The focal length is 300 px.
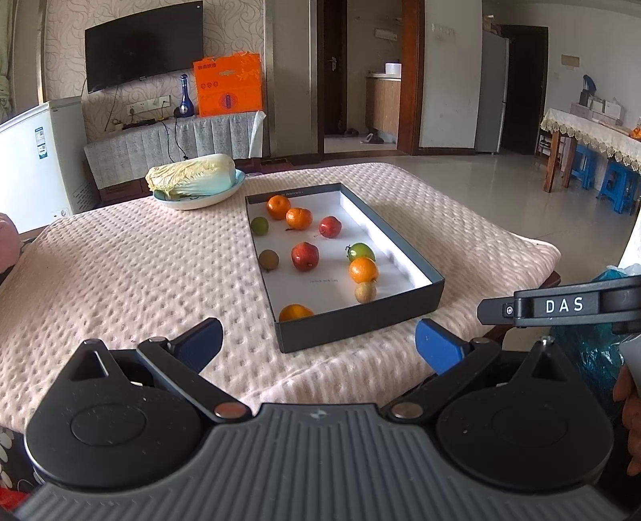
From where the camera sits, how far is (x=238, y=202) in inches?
22.30

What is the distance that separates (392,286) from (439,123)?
2850 millimetres

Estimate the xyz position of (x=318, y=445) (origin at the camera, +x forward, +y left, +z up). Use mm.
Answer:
(48, 0, -37)

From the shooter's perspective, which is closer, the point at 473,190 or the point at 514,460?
the point at 514,460

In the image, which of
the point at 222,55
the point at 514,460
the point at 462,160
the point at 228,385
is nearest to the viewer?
the point at 514,460

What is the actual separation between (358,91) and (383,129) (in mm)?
627

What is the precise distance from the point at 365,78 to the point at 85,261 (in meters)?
3.762

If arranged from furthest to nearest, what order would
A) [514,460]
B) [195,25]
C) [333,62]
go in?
[333,62] > [195,25] > [514,460]

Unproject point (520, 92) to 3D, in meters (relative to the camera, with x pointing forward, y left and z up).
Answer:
(2.847, -2.637, 2.086)

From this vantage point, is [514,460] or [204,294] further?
[204,294]

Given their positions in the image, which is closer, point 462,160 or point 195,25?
point 195,25

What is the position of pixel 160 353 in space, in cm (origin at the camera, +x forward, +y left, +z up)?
(8.3, 5.1, -3.3)

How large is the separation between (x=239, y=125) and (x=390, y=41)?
8.990ft

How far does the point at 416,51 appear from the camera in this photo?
2.149 meters

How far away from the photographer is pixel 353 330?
0.270 m

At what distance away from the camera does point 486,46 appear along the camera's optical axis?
7.419 ft

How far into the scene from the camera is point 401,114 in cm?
266.5

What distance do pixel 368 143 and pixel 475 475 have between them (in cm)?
336.9

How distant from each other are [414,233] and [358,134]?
11.304ft

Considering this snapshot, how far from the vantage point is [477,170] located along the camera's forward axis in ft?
8.169

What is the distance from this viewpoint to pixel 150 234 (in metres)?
0.465

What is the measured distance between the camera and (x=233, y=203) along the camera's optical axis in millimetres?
567

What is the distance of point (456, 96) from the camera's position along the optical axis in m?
2.494
